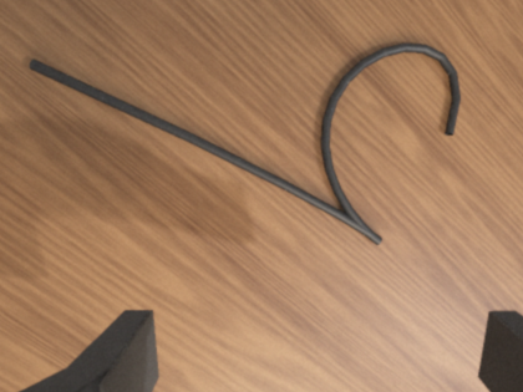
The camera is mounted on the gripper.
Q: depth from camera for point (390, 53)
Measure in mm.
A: Around 136 mm.
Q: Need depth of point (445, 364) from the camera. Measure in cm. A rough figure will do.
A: Roughly 14 cm from the viewpoint.
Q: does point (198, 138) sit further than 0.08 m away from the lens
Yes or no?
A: yes
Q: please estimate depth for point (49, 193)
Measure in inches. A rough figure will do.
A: 5 in from the camera.
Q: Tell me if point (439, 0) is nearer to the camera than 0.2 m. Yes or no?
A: yes
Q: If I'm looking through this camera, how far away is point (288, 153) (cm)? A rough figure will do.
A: 13 cm, roughly.
